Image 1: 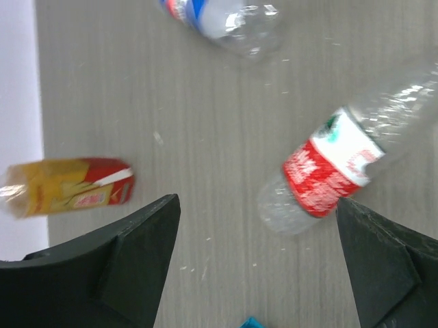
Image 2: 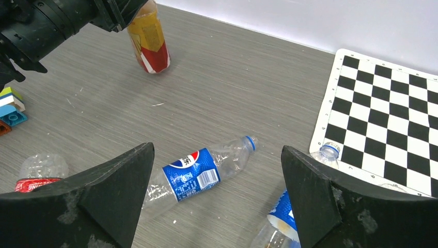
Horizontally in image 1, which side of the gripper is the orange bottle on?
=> left
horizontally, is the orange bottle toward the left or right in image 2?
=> left
